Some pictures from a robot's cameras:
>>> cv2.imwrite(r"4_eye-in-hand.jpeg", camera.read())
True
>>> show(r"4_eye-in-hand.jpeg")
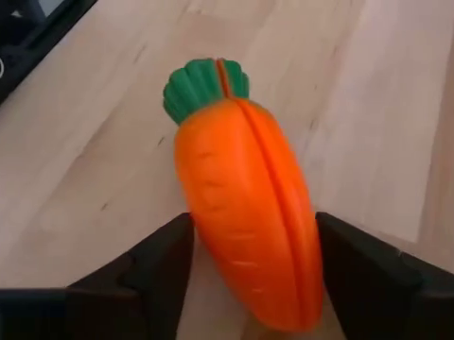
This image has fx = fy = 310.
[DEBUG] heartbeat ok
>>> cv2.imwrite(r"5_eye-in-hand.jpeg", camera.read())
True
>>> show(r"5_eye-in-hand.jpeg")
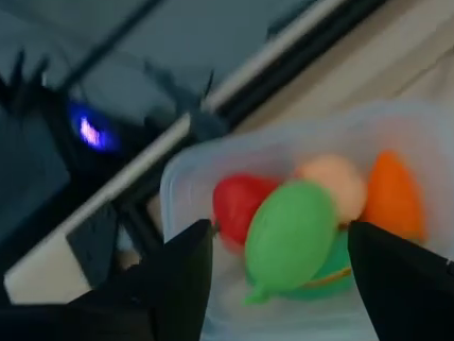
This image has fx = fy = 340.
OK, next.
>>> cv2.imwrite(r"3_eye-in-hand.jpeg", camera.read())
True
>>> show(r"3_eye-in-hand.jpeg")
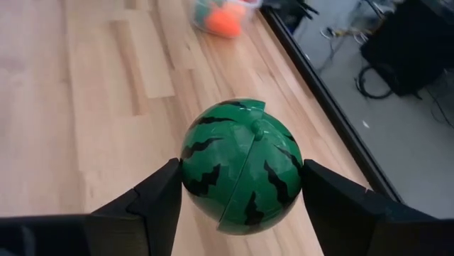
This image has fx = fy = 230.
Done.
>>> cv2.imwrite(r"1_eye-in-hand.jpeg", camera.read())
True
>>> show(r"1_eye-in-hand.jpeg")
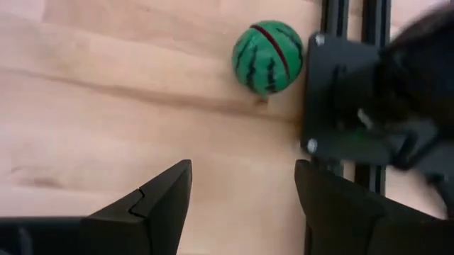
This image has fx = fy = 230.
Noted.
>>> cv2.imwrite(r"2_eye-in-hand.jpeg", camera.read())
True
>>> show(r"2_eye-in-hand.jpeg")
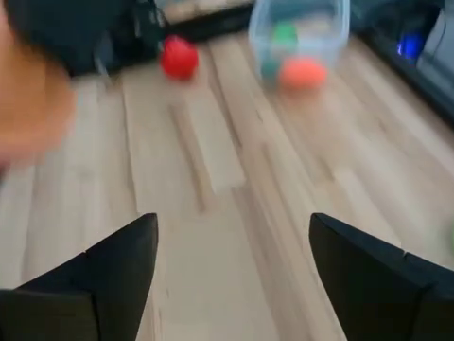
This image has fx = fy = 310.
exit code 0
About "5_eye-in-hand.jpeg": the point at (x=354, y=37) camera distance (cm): 27.9
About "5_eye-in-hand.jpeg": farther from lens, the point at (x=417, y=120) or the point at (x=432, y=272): point at (x=417, y=120)
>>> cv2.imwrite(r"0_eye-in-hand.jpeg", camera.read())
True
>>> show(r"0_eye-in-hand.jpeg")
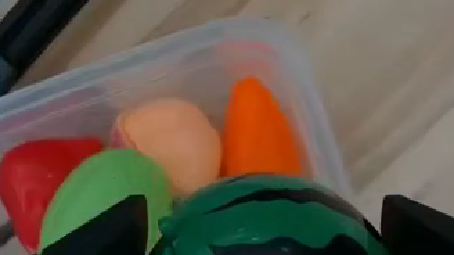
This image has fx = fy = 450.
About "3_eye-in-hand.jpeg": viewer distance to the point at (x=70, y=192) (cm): 24.6
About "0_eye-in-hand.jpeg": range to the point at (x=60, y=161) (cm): 19.9
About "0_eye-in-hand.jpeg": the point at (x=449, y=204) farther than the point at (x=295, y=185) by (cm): 13.6
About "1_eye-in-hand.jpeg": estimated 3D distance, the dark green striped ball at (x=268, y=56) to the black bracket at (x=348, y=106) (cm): 8.6
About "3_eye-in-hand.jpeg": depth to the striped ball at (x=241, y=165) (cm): 8.9
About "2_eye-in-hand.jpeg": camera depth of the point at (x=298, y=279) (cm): 29.6
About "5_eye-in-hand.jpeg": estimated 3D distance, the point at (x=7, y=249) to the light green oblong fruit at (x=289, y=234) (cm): 62.5
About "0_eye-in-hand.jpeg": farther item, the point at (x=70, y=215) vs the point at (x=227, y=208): point at (x=70, y=215)
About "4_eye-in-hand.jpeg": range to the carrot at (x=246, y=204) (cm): 8.3
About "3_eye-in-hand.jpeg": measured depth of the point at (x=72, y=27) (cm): 36.3
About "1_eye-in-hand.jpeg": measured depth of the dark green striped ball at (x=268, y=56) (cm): 19.0
